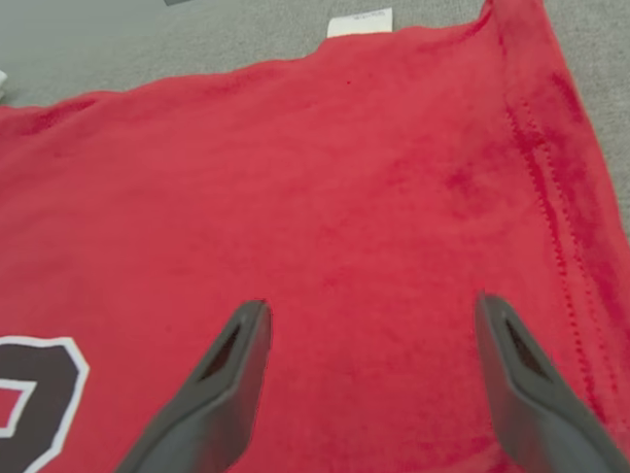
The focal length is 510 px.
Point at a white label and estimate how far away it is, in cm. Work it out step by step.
Location: (374, 21)
Edges: (328, 25), (391, 19)
Apparent size = sqrt((391 - 328)**2 + (25 - 19)**2) = 63 px
Physical size ~ 2.7 cm
Distance = focal length * physical size / apparent size = 510 * 2.7 / 63 = 21.9 cm
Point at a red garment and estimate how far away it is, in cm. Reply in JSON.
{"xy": [355, 183], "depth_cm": 15.8}
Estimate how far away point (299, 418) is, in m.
0.12
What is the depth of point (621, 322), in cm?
11.1
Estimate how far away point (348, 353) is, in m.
0.13
